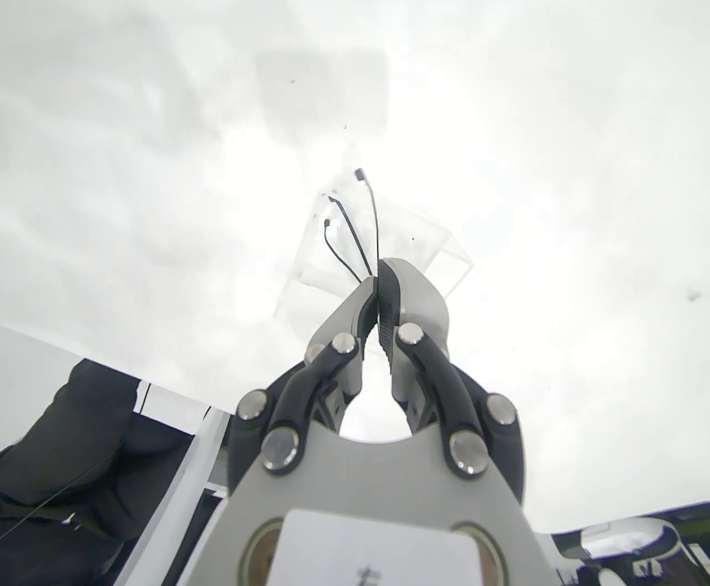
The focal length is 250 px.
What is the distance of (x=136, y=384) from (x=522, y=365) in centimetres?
93.7

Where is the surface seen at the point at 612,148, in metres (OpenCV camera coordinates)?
(0.137, -0.073, 0.144)

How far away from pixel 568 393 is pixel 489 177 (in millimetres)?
250

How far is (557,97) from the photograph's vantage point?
0.436 feet

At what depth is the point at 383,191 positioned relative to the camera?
6.32 inches

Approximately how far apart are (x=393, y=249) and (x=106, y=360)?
304 mm

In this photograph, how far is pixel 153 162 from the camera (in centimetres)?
15.4

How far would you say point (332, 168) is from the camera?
15.4cm

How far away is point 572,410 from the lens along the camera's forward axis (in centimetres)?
27.3

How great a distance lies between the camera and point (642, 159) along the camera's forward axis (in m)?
0.15

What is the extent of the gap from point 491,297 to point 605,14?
0.17 m

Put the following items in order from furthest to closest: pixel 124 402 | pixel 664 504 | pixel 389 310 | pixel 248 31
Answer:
pixel 124 402 > pixel 664 504 > pixel 248 31 > pixel 389 310

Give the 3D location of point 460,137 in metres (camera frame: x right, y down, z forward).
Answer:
(0.049, -0.080, 0.144)

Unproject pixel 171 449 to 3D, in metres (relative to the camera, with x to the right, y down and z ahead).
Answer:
(-0.636, 0.542, 0.766)

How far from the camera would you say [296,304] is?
21.0cm

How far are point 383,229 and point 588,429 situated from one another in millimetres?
343

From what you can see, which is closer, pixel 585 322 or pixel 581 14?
pixel 581 14

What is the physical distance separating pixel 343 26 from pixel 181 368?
0.31 meters

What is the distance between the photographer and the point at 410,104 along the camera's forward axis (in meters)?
0.14

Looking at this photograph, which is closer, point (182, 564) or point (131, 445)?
point (182, 564)

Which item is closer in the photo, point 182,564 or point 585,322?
point 585,322

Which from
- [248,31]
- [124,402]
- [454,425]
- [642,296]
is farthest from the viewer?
[124,402]

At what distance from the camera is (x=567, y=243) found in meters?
0.17
